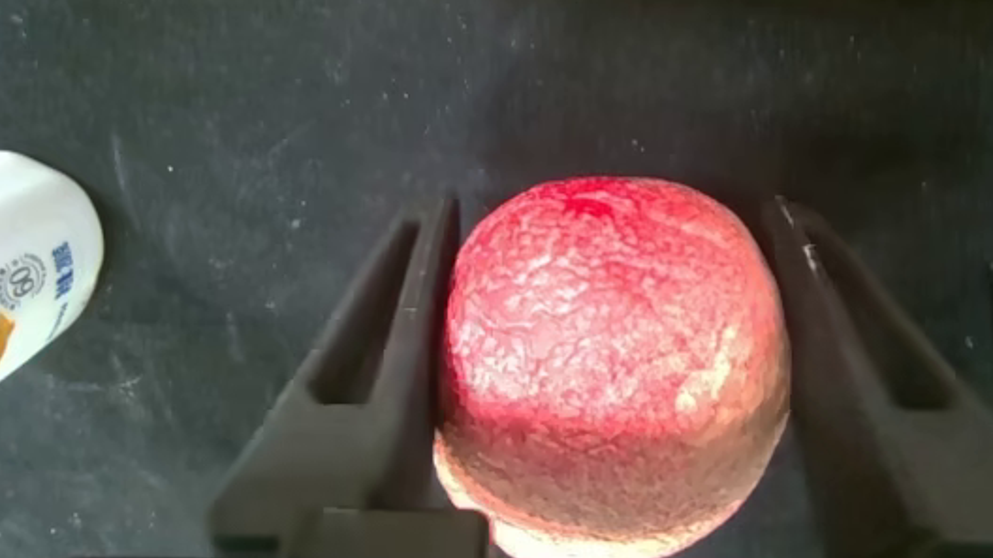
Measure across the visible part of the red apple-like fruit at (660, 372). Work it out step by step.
Physical size ≈ 5.7 cm
Endpoints: (442, 367), (788, 376)
Apparent size = √((788 - 442)² + (376 - 367)²) = 346 px
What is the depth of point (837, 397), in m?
0.092
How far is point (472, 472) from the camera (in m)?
0.098
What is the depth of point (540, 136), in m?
0.128
